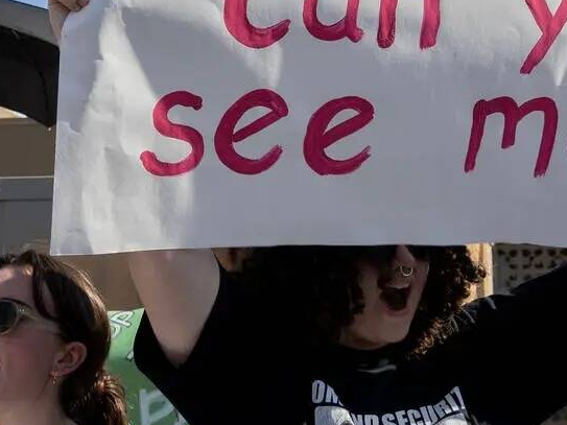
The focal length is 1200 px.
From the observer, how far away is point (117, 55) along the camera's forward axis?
68.8 inches

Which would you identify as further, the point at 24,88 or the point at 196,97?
the point at 24,88

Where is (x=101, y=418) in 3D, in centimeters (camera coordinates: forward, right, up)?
(241, -37, -41)

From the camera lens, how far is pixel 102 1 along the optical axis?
1755 mm

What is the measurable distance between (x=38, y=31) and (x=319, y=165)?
3.05m

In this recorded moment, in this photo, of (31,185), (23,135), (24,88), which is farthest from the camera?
(23,135)

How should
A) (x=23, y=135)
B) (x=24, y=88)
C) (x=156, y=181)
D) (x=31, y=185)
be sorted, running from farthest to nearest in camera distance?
(x=23, y=135)
(x=24, y=88)
(x=31, y=185)
(x=156, y=181)

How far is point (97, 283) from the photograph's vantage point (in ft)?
12.5

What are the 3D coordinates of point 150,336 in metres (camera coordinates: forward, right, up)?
(1.86, -0.21, -0.19)

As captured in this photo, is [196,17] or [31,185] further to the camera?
[31,185]

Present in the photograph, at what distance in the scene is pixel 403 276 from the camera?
1962 millimetres

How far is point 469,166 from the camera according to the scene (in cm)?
194

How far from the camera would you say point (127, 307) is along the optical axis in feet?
12.8

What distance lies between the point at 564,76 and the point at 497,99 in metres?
0.13

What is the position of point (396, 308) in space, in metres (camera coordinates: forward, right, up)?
(1.96, 0.18, -0.15)

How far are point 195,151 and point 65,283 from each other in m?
0.64

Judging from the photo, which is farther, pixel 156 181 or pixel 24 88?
pixel 24 88

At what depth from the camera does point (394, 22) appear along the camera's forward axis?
75.5 inches

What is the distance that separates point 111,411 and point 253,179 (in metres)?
0.82

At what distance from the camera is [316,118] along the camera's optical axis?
1.86 meters

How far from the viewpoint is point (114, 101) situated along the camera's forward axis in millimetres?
1741

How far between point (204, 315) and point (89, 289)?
1.89 feet

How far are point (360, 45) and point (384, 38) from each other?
45 mm
